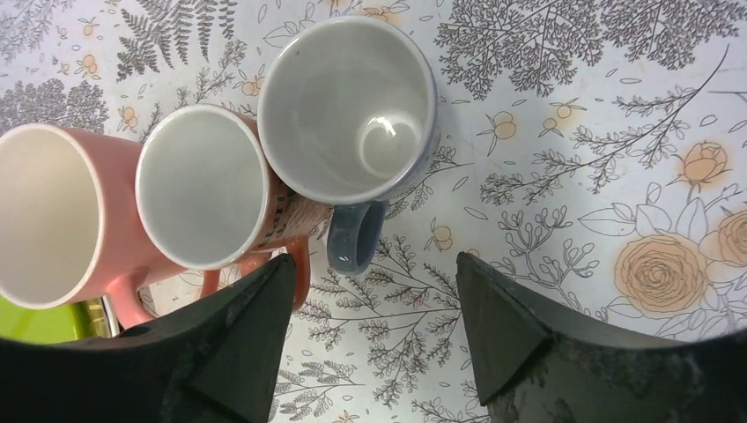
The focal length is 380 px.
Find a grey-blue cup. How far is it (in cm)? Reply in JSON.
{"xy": [349, 116], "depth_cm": 20.1}
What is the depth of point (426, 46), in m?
0.22
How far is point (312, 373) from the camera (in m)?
0.24
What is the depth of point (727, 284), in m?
0.18
